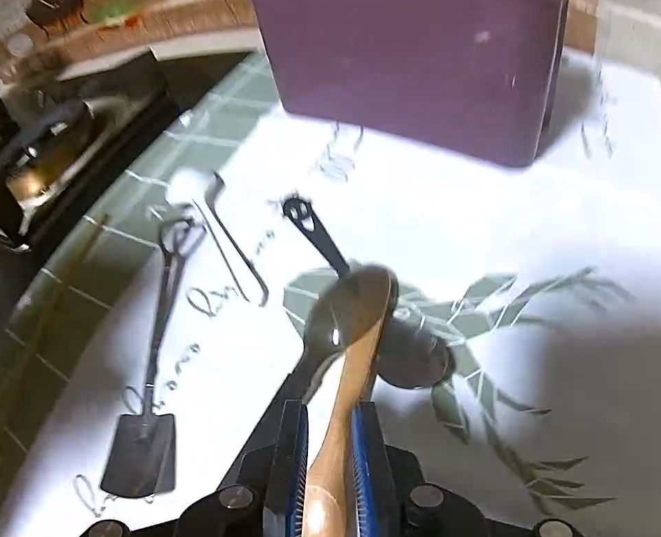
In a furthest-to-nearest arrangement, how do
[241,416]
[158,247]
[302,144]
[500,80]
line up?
[302,144] → [158,247] → [500,80] → [241,416]

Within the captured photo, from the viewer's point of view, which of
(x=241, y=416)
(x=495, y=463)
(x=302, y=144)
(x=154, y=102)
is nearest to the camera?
(x=495, y=463)

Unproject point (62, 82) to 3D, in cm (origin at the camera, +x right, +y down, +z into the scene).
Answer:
(-43.1, -31.3, 54.7)

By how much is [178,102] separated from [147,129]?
0.139ft

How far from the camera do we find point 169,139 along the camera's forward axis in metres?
0.309

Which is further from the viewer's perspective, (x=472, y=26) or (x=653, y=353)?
(x=472, y=26)

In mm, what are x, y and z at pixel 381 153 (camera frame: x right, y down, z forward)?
(31, -71, 253)

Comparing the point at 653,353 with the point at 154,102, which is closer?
the point at 653,353

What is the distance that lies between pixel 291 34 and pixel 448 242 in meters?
0.161

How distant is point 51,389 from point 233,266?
0.125 meters

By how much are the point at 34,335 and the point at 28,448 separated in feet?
0.238

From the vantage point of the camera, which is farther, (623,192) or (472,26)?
(623,192)

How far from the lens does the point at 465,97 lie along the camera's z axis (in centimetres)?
20.8

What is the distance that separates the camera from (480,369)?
0.161 meters

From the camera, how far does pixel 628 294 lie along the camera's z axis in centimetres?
16.6

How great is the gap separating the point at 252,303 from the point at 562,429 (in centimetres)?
14.9

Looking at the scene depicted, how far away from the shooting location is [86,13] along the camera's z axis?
52.3 centimetres

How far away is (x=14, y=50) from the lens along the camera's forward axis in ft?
2.157

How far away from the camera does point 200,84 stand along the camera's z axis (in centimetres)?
36.3

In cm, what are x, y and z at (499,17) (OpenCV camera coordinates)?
(7.7, -11.8, 16.1)

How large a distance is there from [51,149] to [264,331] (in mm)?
276

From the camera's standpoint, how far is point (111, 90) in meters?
0.343

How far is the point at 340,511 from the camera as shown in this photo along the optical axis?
12.5 centimetres
